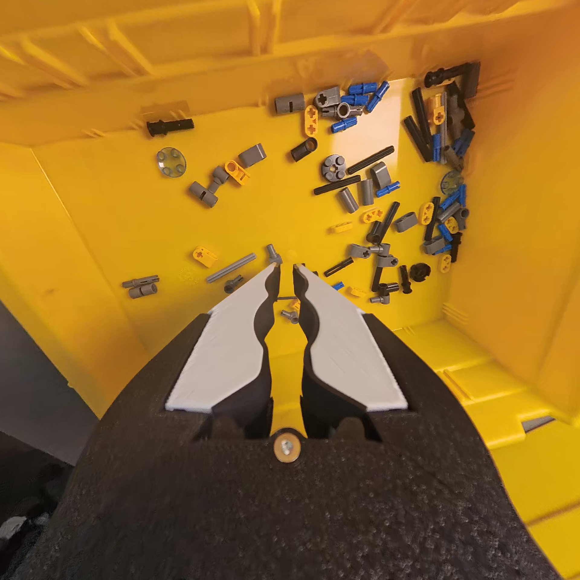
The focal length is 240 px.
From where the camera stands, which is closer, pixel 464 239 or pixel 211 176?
pixel 211 176

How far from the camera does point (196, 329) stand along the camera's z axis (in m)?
0.087

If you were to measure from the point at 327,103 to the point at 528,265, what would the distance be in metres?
0.151

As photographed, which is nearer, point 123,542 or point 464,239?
point 123,542

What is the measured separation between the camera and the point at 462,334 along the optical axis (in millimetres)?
206

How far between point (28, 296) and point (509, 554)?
0.617 feet

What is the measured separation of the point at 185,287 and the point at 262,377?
129mm

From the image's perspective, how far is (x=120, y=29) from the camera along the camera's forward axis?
0.068 meters

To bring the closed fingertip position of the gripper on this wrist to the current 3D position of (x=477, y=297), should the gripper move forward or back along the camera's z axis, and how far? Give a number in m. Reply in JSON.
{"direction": "forward", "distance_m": 0.031}

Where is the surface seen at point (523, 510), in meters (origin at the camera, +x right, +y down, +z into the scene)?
(0.173, 0.163, 0.180)

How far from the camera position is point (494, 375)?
0.173 m

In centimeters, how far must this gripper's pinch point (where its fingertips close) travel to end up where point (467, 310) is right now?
15.3

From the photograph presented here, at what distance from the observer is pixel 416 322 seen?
22.1cm

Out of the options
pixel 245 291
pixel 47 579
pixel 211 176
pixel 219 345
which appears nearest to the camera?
pixel 47 579

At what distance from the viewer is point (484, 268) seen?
0.569 feet

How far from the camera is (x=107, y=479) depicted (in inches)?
1.96

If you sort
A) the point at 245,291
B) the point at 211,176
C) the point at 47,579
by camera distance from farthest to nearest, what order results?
the point at 211,176, the point at 245,291, the point at 47,579

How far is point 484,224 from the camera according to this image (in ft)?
0.544

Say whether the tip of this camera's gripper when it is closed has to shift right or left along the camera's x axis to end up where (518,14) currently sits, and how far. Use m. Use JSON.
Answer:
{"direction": "right", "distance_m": 0.092}

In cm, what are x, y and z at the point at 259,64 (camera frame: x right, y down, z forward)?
(-1.2, -9.1, 9.8)

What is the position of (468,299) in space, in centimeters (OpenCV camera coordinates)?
(14.2, 0.8, 19.3)

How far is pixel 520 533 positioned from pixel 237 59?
15.2cm

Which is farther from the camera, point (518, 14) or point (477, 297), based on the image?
point (477, 297)

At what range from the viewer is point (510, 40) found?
120 millimetres

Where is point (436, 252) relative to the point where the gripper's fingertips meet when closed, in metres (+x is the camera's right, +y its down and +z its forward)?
(0.113, -0.014, 0.034)

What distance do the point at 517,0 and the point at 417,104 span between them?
0.182 ft

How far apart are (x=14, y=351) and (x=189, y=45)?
0.244 meters
